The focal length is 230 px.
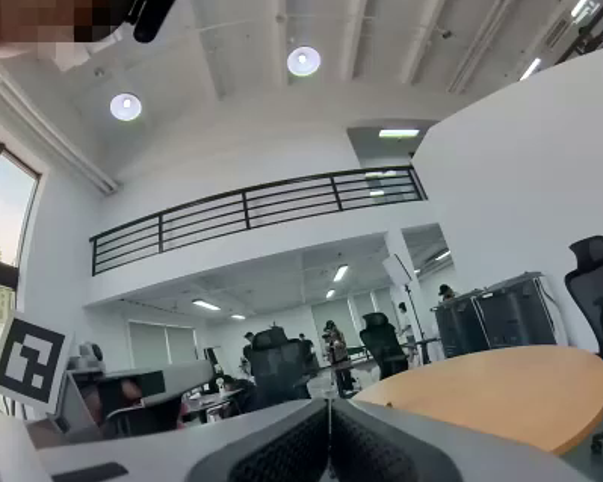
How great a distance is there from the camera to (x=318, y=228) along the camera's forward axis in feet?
11.884

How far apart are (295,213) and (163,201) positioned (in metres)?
2.505

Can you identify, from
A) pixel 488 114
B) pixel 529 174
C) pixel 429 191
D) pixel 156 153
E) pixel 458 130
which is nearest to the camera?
pixel 529 174

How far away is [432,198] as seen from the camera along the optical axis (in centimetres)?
371.7

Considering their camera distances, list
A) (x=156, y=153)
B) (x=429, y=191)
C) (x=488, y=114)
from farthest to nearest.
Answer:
(x=156, y=153)
(x=429, y=191)
(x=488, y=114)

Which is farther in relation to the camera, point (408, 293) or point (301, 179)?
point (301, 179)

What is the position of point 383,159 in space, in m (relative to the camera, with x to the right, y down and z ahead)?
(2.279, -2.417, 6.336)

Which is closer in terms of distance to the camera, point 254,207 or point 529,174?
point 529,174

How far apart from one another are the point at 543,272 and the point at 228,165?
16.915ft

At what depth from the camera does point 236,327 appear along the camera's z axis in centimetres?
703.7

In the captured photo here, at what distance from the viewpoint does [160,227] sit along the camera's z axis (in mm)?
3853

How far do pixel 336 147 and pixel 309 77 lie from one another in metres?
2.221

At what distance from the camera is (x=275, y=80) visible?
4976 millimetres

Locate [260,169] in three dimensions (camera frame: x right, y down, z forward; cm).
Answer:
(-77.4, -134.3, 436.8)

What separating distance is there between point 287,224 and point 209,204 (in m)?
1.499

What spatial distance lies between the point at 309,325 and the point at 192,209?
5.076 m

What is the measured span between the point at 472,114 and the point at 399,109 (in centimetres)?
290.2

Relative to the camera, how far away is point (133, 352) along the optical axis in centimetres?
404.6

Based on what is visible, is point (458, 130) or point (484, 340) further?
point (458, 130)

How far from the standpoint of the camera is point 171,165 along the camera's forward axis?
446.6cm

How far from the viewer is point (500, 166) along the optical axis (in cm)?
224.9

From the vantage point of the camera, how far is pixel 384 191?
424.7cm

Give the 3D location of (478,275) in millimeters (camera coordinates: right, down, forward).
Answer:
(2600, 425, 2775)
